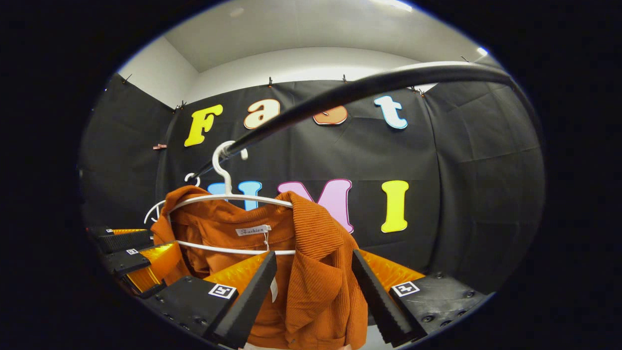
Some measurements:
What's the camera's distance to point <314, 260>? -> 7.8 inches
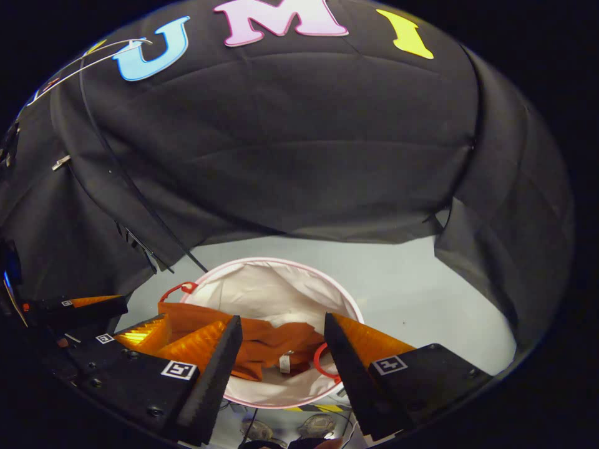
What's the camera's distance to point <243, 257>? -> 40.9 inches
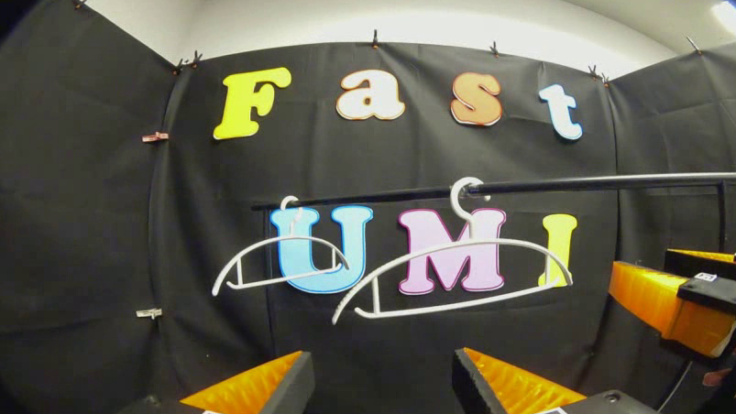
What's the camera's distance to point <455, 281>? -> 34.8 inches
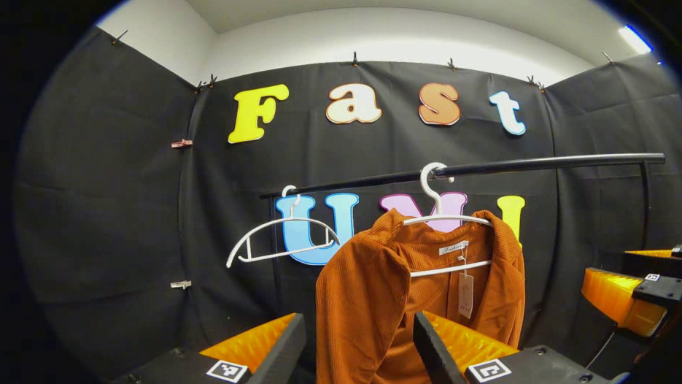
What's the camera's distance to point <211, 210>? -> 35.9 inches
